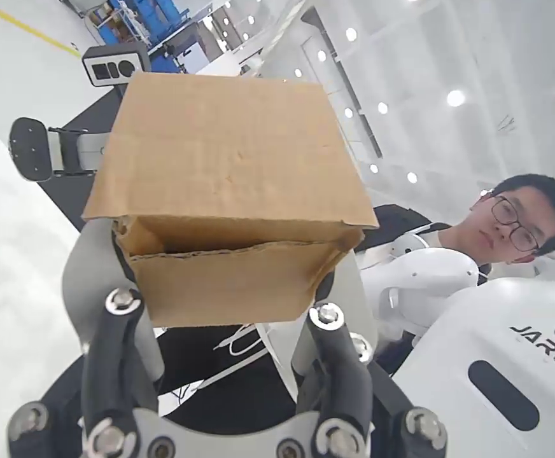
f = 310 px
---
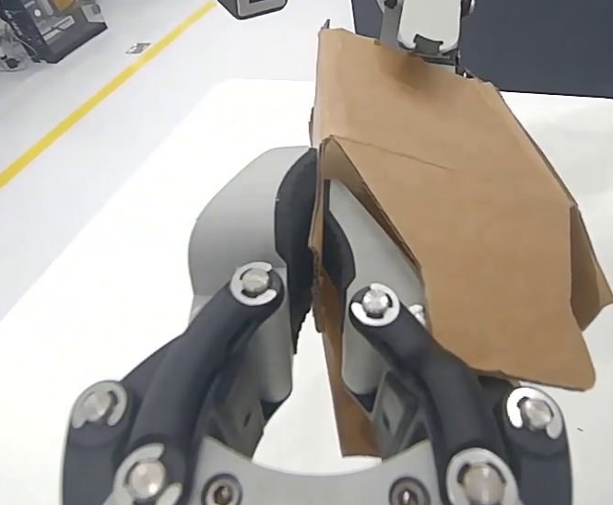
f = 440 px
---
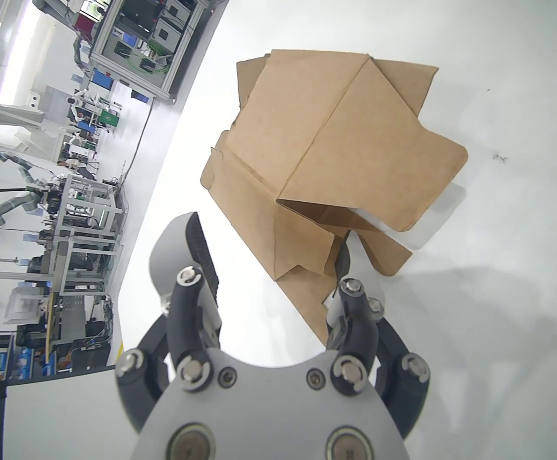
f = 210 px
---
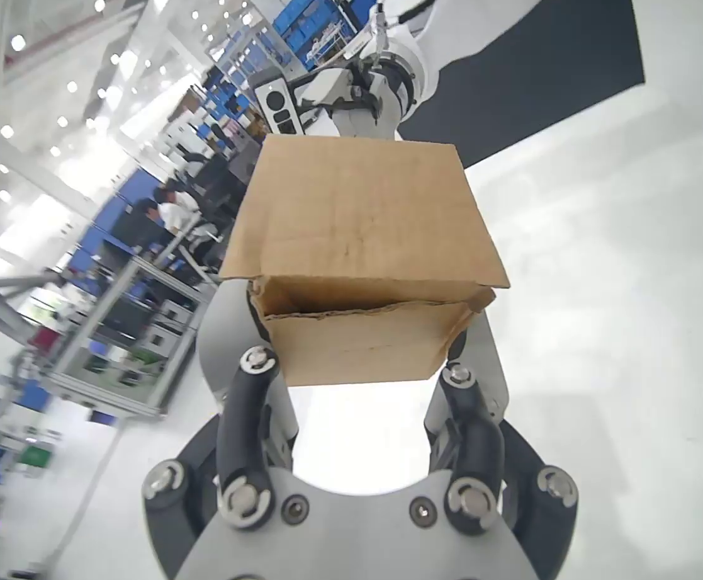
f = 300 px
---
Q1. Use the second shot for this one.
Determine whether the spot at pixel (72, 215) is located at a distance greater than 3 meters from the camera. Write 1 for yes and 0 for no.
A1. 0

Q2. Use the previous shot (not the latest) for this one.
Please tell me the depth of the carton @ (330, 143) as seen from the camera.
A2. ~0.10 meters

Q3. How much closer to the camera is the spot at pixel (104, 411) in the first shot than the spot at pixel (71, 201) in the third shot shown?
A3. 2.67 meters

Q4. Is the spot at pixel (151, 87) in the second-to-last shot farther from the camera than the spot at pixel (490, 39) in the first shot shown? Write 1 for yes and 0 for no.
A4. 0

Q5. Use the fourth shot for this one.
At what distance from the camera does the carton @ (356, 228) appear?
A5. ~0.10 meters

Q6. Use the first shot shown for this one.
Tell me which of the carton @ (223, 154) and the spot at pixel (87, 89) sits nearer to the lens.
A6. The carton @ (223, 154)

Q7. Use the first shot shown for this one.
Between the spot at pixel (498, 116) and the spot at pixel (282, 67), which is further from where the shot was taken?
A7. The spot at pixel (282, 67)

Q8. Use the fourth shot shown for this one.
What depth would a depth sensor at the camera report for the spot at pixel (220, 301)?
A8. ~0.10 meters

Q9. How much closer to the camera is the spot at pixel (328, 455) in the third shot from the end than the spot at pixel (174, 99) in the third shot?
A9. 2.08 meters

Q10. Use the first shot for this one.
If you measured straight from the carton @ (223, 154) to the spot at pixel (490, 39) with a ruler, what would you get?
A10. ~6.23 meters

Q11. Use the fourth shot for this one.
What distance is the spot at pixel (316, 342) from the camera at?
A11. ~0.11 meters

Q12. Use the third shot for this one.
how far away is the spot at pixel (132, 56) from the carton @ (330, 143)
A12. ~3.11 meters

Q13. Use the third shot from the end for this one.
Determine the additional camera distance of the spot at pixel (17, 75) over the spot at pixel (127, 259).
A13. ~2.01 meters

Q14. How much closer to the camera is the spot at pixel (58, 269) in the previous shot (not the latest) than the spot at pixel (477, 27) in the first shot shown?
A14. 2.11 meters

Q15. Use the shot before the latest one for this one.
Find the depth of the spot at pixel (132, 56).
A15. ~2.08 meters

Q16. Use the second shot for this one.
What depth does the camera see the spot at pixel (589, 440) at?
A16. ~0.31 meters

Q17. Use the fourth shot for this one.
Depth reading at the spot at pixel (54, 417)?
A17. ~5.53 meters

